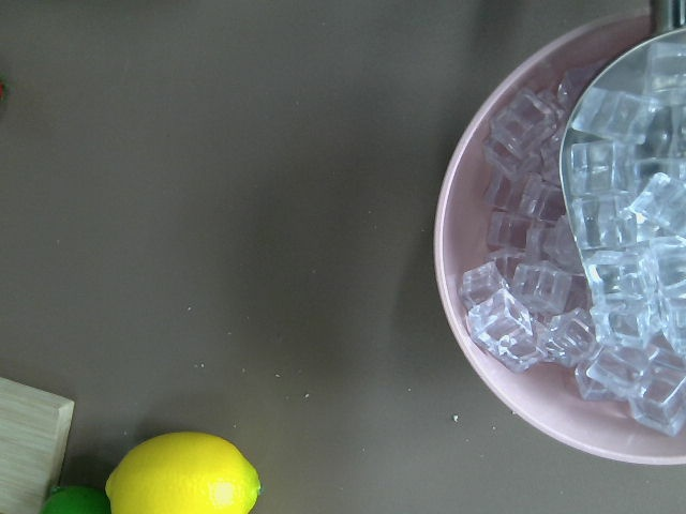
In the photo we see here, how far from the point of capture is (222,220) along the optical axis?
0.332 meters

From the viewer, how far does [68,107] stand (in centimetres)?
33.3

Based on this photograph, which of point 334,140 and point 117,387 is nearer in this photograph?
point 334,140

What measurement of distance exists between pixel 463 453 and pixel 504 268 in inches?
5.38

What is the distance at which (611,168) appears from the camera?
8.96 inches

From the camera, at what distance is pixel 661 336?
0.767ft

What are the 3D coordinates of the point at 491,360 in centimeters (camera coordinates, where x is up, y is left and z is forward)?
(-5.4, -7.6, 25.5)

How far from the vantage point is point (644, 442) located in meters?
0.239

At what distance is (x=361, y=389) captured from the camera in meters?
0.335

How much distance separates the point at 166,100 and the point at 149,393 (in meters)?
0.201

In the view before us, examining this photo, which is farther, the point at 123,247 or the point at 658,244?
the point at 123,247

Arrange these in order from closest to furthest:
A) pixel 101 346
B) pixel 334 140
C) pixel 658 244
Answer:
1. pixel 658 244
2. pixel 334 140
3. pixel 101 346

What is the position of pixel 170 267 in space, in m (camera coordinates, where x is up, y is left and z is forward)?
(-0.008, 0.118, 0.337)

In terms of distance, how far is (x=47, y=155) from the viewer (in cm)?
33.6

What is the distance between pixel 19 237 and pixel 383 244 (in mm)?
251

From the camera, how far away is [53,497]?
0.325 m

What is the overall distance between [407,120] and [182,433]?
249mm

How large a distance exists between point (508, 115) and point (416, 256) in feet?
0.362

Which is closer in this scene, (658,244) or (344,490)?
(658,244)

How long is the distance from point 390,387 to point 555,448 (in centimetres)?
11.7

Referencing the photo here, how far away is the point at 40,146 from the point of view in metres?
0.336

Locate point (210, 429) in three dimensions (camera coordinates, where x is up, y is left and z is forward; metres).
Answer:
(-0.121, 0.093, 0.344)

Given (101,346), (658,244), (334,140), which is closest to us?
(658,244)
